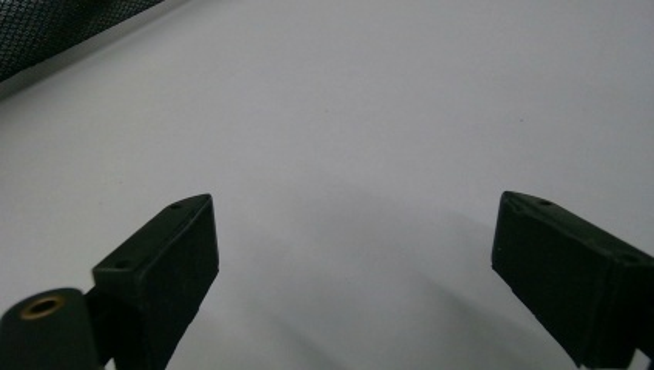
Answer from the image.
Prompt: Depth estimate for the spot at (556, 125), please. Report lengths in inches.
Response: 6.8 in, roughly.

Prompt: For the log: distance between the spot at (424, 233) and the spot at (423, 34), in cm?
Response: I'd say 16.3 cm.

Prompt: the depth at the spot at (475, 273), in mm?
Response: I'd estimate 128 mm.

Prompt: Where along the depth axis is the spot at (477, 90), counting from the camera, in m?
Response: It's 0.195 m away.

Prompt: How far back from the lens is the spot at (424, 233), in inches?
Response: 5.5 in, roughly.

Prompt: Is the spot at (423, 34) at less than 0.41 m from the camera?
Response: Yep.

